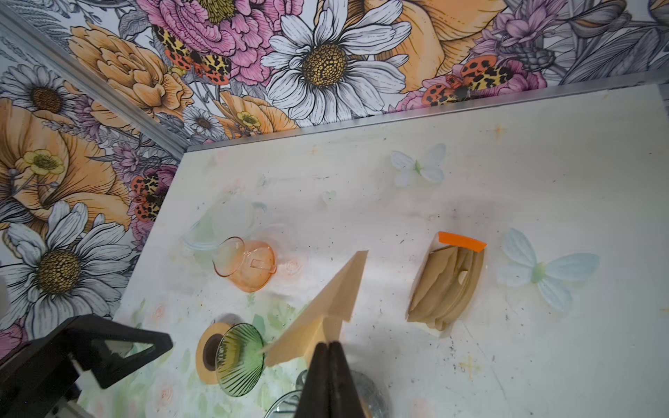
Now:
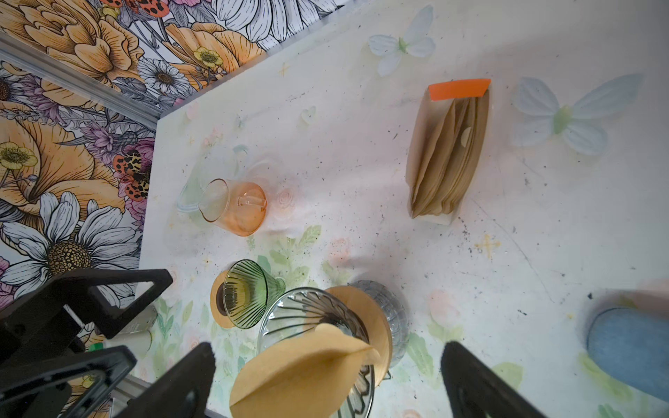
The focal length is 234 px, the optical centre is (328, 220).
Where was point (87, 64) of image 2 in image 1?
[139, 98]
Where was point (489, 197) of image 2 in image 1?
[475, 322]
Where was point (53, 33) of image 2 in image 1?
[120, 71]
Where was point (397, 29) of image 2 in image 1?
[415, 152]
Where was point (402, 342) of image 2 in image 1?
out of view
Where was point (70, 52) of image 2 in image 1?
[129, 86]
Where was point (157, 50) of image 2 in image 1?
[206, 104]
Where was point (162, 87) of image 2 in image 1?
[199, 128]
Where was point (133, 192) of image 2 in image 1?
[141, 212]
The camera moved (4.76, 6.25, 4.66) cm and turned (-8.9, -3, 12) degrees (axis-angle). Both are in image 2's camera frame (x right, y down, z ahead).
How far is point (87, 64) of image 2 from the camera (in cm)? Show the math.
Same point in image 1: (139, 98)
Lens distortion: small, but non-square pixels can throw off triangulation
Depth by eye ≈ 61.2 cm
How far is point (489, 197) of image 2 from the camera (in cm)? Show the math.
Same point in image 1: (475, 322)
Lens distortion: small, but non-square pixels can throw off triangulation
Depth by eye ≈ 29.1 cm
